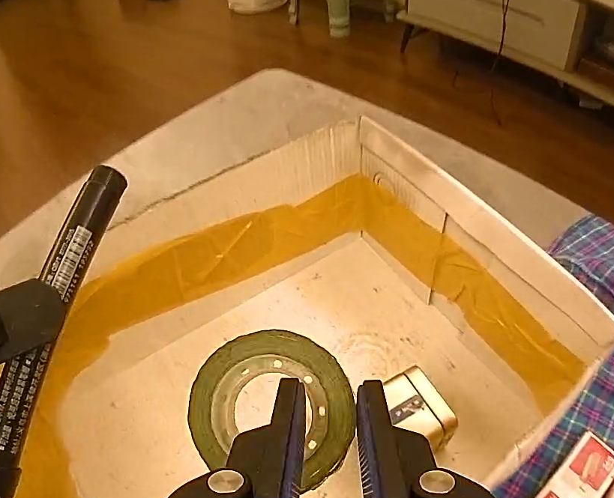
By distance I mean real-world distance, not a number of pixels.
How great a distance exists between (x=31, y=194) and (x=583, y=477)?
157.8 cm

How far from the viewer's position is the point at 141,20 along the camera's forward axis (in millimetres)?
2227

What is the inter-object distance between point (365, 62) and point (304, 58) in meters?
0.232

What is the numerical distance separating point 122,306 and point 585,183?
120.8 centimetres

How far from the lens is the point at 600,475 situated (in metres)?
0.228

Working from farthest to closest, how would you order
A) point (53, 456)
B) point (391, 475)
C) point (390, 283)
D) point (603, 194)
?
point (603, 194)
point (390, 283)
point (53, 456)
point (391, 475)

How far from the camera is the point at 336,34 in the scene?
1.726 m

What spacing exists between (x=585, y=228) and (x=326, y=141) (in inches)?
10.36

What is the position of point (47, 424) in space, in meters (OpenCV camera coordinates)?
(-0.196, 0.128, 0.289)

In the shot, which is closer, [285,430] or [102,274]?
[285,430]

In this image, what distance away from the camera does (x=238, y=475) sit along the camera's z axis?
75 millimetres

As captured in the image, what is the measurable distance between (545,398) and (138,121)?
5.093ft

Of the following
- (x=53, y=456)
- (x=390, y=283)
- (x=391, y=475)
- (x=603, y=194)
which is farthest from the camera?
(x=603, y=194)

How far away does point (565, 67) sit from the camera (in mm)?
1141

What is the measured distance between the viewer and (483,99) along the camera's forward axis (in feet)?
4.471

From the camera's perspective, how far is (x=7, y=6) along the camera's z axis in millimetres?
3415

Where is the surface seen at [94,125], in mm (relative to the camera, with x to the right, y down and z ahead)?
(-781, -461, 1537)

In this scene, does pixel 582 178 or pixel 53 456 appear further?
pixel 582 178

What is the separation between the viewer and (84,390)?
1.046 ft

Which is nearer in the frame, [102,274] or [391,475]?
[391,475]

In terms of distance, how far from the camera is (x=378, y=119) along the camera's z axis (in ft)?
1.743

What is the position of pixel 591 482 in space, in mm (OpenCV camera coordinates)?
(180, 147, 226)

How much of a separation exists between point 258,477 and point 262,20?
2180 millimetres
